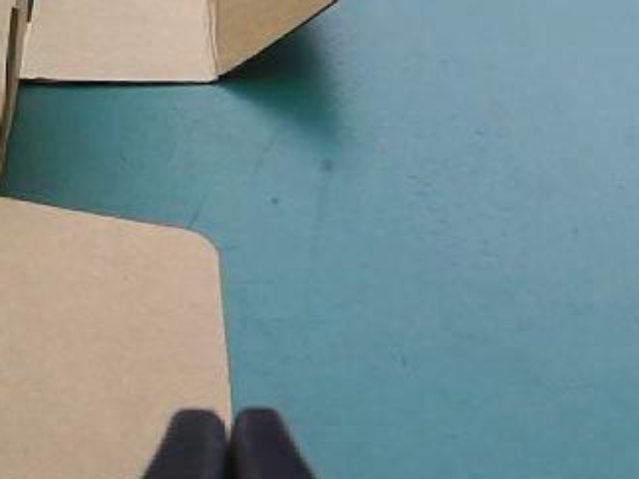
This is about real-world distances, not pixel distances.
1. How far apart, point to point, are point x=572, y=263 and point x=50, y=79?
27 cm
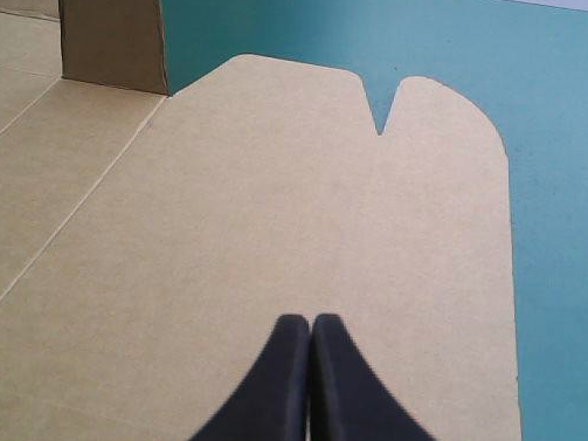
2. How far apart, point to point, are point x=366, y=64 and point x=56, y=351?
38 cm
